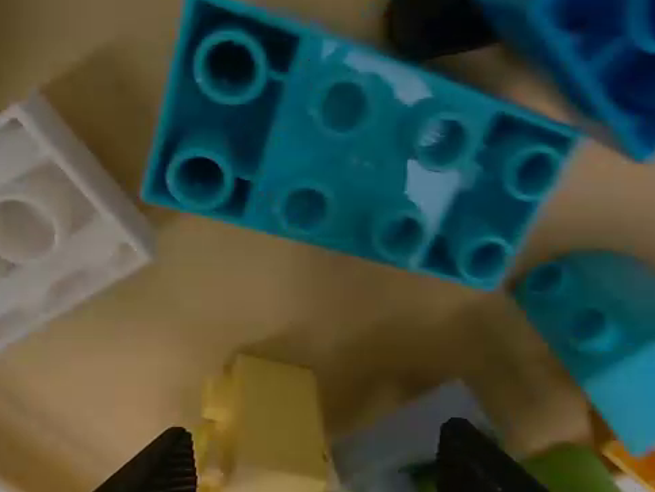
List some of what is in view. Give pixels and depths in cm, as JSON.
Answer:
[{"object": "yellow block", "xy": [263, 475], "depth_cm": 10.3}]

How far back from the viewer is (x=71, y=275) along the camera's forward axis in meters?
0.103

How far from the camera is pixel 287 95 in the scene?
0.260 feet

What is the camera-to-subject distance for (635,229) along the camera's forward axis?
12.3 cm

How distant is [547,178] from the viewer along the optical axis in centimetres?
9.0

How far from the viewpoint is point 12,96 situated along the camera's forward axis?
0.094 metres

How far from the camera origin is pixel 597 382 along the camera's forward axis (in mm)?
101

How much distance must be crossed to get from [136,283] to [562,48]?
92 millimetres

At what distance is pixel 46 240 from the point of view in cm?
9.8

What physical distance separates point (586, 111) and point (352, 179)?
3.9 centimetres

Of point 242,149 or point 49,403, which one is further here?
point 49,403

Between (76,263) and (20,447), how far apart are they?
60mm

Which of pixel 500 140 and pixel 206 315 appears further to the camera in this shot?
pixel 206 315

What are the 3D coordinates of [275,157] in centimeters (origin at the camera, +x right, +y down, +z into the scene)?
(-0.8, -1.4, 8.3)

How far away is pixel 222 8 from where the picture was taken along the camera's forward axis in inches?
2.93

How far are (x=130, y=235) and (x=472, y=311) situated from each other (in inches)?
3.17

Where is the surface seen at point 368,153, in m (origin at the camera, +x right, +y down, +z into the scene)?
(0.007, -0.015, 0.085)

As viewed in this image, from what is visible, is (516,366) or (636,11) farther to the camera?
(516,366)
